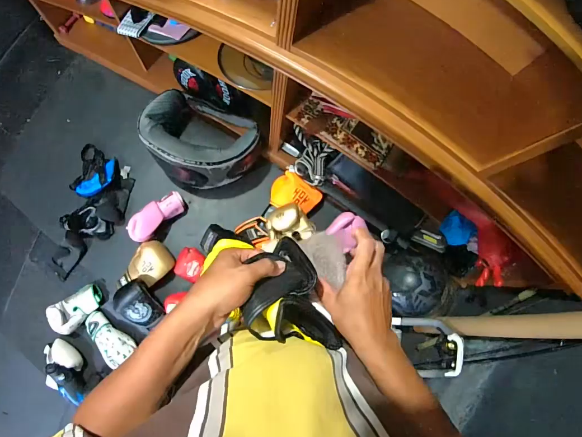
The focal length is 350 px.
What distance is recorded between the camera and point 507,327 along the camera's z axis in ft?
2.98

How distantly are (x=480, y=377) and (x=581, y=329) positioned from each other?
1.349ft

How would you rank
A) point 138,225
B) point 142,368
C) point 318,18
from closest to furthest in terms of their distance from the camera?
point 142,368
point 318,18
point 138,225

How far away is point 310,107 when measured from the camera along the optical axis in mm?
1004

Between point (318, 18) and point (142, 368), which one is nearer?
point (142, 368)

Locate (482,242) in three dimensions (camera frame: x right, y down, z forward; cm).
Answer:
(60.2, 6.4, 96.0)

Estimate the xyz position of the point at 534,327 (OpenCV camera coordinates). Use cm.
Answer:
(73.2, 30.7, 80.0)

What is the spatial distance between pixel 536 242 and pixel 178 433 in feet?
2.69

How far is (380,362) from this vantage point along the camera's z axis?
1.228 feet

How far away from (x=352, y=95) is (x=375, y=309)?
0.46 meters

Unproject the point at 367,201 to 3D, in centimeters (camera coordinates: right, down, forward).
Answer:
(29.0, -6.8, 129.6)

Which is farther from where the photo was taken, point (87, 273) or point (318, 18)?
point (87, 273)

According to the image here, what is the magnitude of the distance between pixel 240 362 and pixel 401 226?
1.04 metres

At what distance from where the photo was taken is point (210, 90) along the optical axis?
1.27 m

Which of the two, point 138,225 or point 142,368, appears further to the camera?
point 138,225

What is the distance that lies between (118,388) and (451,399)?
1.10 metres

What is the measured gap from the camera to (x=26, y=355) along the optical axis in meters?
1.26

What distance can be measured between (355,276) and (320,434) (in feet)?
0.67

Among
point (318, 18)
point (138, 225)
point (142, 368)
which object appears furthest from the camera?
point (138, 225)

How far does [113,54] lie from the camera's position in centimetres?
143.6

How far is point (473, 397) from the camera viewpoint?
0.89 m

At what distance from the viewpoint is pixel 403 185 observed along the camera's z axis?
1018 millimetres

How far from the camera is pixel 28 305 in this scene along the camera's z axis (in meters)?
1.26
